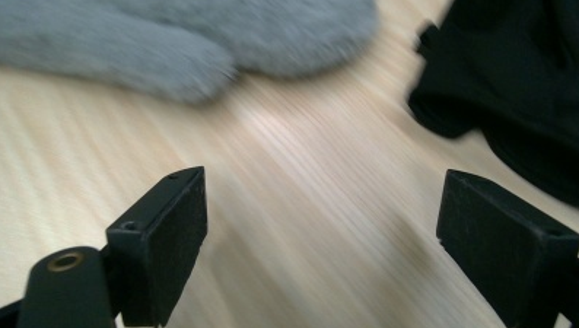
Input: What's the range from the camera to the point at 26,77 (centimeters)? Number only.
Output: 13.8
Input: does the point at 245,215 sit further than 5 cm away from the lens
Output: Yes.
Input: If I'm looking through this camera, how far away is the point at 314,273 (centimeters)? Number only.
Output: 10.6
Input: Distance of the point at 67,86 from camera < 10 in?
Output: Yes.
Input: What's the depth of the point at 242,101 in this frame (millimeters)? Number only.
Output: 136
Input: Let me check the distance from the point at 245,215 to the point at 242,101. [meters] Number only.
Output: 0.050
